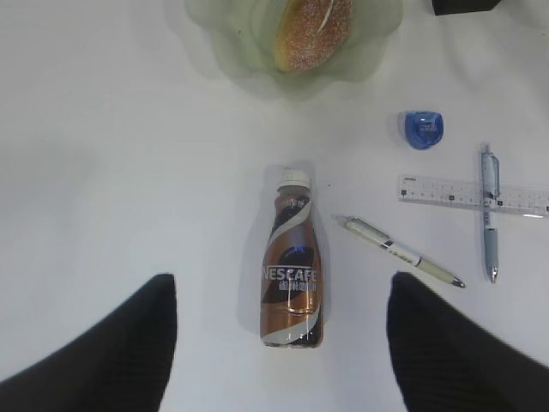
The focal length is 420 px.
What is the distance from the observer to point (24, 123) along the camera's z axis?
437 millimetres

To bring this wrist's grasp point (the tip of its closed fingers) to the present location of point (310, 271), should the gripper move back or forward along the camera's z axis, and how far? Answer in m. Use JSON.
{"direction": "forward", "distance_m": 0.256}

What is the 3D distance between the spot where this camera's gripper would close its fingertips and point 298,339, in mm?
258

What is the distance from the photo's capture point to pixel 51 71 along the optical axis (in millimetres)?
448

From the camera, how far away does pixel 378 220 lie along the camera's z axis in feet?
1.46

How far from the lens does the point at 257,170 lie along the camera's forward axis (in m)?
0.45

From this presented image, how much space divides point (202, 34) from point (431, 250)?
338 millimetres

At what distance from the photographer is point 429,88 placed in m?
0.48

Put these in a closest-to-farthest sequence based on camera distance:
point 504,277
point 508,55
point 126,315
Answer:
point 126,315, point 504,277, point 508,55

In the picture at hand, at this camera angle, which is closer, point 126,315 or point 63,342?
point 126,315

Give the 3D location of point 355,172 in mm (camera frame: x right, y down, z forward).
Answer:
(86, -21, 453)

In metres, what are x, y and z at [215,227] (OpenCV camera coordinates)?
(-0.061, 0.036, 0.432)

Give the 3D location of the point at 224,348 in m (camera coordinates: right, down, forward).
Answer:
(-0.050, 0.152, 0.413)

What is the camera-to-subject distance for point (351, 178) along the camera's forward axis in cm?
45.1

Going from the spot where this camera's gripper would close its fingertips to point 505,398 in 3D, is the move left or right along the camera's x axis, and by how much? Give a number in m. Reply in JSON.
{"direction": "right", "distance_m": 0.033}

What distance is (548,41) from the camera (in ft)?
1.63

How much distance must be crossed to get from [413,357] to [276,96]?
0.39m

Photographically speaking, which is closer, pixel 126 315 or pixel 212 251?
pixel 126 315

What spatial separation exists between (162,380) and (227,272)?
0.32 metres

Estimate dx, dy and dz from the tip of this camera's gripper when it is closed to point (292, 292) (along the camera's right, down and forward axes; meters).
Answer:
(0.013, 0.056, 0.248)

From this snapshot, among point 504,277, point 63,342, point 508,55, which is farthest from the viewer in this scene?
point 508,55

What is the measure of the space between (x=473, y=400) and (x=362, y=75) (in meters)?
0.44

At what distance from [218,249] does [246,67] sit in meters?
0.20

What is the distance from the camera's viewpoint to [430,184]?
456mm

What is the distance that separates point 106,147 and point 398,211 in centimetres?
31.2

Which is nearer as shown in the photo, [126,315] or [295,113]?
[126,315]

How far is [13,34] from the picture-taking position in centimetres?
45.2
